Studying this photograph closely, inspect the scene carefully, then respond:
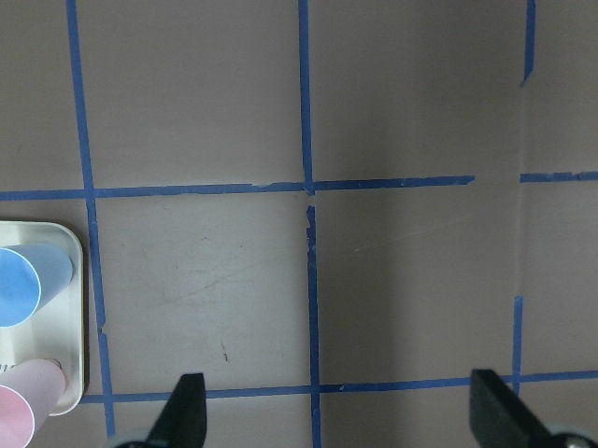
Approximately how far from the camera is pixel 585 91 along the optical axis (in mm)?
477

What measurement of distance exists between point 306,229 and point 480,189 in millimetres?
200

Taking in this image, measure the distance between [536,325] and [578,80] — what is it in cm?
28.1

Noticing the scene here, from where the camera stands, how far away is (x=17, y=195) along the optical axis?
0.468 m

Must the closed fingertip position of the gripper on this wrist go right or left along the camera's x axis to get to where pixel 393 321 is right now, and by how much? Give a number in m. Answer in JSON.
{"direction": "right", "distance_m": 0.094}

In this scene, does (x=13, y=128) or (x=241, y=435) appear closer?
(x=13, y=128)

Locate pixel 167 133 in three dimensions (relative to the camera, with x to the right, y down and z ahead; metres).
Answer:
(-0.144, -0.099, 0.465)

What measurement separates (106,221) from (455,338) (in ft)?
1.371

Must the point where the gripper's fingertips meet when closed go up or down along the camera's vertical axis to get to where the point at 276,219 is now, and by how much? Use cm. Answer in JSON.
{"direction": "up", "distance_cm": 6.4}

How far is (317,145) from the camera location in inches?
18.62

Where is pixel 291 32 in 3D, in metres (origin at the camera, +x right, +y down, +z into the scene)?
(-0.010, -0.204, 0.457)

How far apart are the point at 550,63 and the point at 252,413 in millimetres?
520

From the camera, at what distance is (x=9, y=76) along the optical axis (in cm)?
45.2

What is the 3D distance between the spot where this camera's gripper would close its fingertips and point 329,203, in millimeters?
332

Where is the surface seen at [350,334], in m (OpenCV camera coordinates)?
(0.057, 0.126, 0.502)

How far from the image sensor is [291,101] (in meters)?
0.466

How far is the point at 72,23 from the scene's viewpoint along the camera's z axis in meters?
0.448

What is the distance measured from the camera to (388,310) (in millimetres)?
500

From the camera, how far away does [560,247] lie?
0.499 metres

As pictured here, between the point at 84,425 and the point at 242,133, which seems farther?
the point at 84,425

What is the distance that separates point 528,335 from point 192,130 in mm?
452

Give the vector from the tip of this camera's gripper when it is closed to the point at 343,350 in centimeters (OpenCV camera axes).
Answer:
(3.6, 8.8, 34.4)

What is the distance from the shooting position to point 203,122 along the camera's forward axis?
1.527ft

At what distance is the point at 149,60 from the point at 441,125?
0.320m
